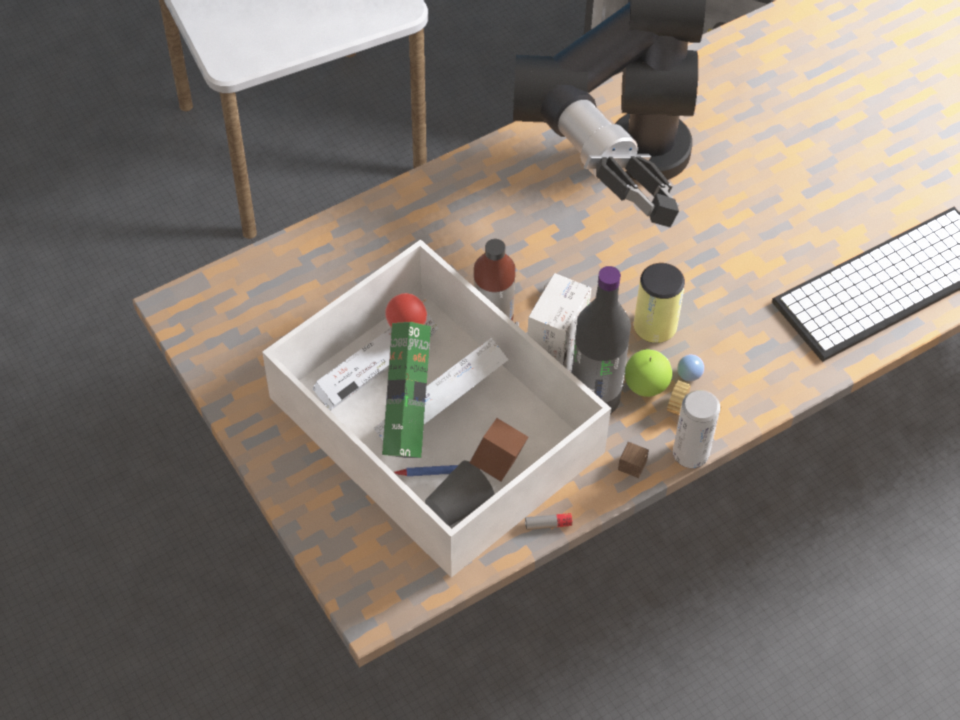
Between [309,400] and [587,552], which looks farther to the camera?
[587,552]

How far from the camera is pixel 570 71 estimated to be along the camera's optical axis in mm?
2646

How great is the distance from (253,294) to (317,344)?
0.181 meters

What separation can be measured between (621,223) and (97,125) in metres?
1.433

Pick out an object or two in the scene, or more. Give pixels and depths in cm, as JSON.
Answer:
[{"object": "box", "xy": [459, 380], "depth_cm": 248.3}, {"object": "can", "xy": [658, 302], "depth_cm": 255.0}]

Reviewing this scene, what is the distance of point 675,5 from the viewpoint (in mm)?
2605

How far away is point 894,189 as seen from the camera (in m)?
2.814

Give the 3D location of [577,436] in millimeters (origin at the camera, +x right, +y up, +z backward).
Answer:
(135, -106, -2411)

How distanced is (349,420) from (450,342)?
202 mm

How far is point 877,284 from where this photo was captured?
8.813 feet

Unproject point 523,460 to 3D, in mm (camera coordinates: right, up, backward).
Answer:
(63, -145, -2520)

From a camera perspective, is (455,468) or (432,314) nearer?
(455,468)

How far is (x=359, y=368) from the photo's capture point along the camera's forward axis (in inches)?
100.65

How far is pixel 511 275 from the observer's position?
2555 mm

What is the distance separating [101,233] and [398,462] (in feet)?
4.235

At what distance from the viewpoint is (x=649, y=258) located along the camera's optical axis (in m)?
2.731

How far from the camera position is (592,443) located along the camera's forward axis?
2.472m

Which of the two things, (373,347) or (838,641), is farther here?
(838,641)
